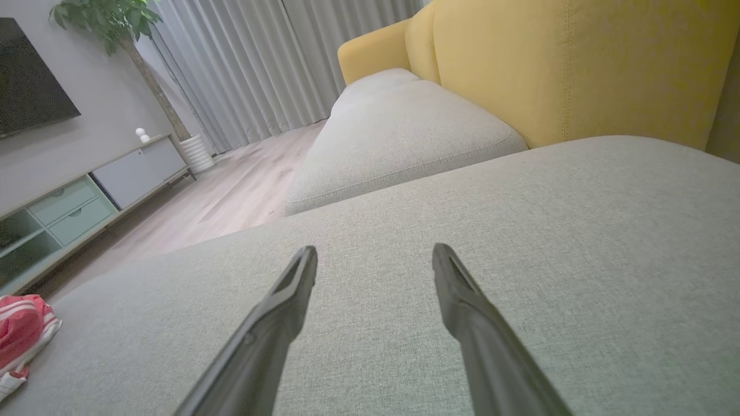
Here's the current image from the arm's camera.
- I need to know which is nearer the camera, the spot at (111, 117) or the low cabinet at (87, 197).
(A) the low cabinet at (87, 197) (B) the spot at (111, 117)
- A
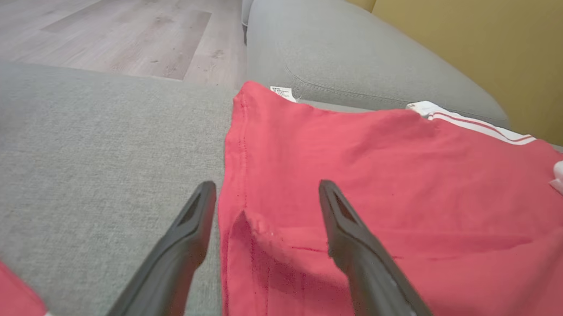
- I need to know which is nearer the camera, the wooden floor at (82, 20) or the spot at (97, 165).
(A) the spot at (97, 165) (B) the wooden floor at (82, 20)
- A
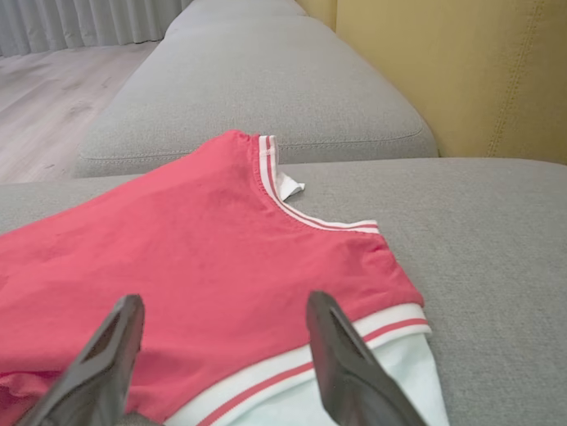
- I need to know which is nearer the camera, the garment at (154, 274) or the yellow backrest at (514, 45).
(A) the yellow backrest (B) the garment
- B
